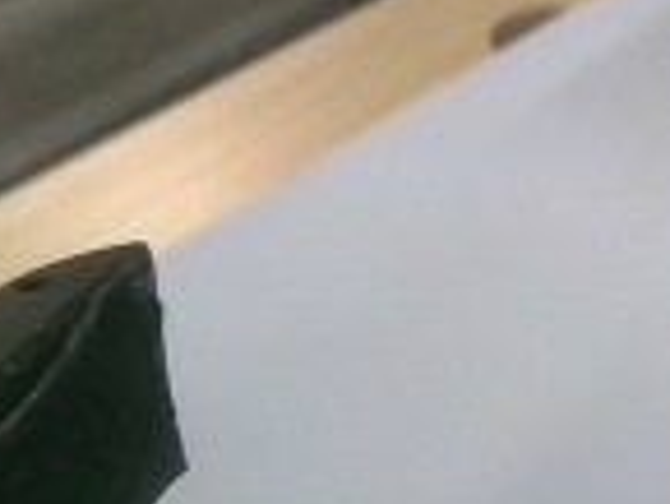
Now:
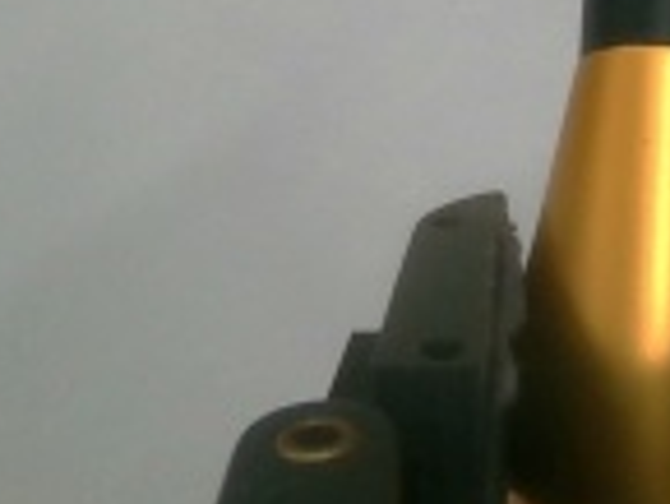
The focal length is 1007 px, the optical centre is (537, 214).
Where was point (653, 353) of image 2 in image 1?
out of view
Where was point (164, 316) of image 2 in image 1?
out of view
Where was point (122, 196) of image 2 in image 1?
out of view
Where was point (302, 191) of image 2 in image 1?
out of view
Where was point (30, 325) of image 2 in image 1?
out of view
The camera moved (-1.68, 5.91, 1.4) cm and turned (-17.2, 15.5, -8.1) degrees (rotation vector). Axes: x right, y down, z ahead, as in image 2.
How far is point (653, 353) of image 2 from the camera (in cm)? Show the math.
Same point in image 1: out of view, so can't triangulate
Estimated depth ≈ 7.9 cm
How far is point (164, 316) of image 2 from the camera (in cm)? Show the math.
Same point in image 1: out of view, so can't triangulate
Estimated depth ≈ 17.8 cm
